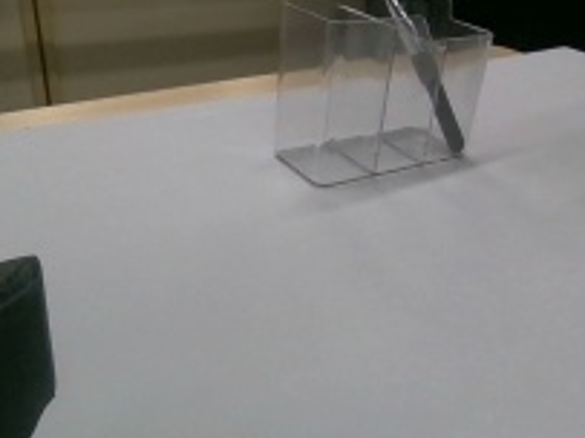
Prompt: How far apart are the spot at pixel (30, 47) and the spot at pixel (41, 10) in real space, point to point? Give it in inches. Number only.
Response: 3.4

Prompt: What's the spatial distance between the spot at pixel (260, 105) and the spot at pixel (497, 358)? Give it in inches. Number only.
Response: 11.9

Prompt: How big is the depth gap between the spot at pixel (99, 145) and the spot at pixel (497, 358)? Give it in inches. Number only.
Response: 6.2

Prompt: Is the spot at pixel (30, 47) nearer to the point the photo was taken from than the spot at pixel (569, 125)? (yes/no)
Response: no

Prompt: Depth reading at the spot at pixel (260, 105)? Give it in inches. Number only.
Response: 19.6

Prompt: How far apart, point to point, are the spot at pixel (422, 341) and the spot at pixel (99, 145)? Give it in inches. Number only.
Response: 10.2

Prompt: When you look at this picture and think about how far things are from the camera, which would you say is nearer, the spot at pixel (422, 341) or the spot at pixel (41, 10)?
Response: spot at pixel (422, 341)

